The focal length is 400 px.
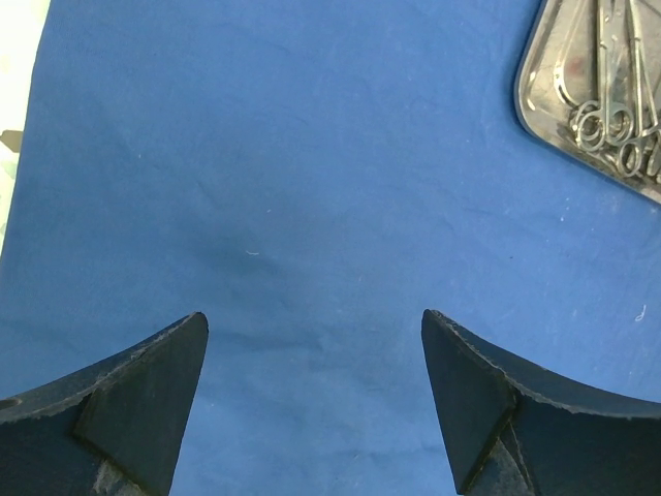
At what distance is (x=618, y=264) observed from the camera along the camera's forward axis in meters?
0.337

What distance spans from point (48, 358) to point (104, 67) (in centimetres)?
15.7

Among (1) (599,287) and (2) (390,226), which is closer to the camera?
(2) (390,226)

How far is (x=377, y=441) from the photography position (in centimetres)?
29.7

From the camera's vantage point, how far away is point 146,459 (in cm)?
9.7

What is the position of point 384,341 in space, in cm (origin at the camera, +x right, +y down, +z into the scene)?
(3.3, 6.3, 28.2)

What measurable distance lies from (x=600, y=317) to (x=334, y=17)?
32.0 centimetres

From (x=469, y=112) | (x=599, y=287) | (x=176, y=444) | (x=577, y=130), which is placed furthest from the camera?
(x=599, y=287)

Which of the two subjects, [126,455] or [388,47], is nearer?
[126,455]

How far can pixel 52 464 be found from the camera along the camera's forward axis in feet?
0.213

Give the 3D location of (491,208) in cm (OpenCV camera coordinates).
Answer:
(11.0, -3.1, 28.6)

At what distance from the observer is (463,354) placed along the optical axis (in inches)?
4.05

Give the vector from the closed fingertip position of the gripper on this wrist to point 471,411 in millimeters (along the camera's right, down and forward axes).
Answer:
(41, 15, -50)

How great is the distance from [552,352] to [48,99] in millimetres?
387

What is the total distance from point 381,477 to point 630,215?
292mm

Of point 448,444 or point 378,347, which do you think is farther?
point 378,347

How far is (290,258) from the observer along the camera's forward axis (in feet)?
0.819

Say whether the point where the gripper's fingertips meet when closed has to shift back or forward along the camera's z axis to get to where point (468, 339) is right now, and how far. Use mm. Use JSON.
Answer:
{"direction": "back", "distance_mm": 37}

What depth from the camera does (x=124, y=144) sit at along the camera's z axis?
0.209 m

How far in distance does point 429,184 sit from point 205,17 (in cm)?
16.3

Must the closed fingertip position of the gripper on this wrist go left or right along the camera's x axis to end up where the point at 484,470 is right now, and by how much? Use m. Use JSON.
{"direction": "right", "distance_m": 0.042}

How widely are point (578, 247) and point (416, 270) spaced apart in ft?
0.476

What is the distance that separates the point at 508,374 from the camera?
0.283ft

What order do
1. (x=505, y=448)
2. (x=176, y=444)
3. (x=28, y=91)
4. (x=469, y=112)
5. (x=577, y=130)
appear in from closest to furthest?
(x=505, y=448) < (x=176, y=444) < (x=28, y=91) < (x=469, y=112) < (x=577, y=130)

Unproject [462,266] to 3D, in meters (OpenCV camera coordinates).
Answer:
(0.090, 0.011, 0.290)

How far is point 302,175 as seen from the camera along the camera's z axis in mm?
241

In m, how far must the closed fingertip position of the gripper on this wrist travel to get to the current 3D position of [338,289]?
0.116
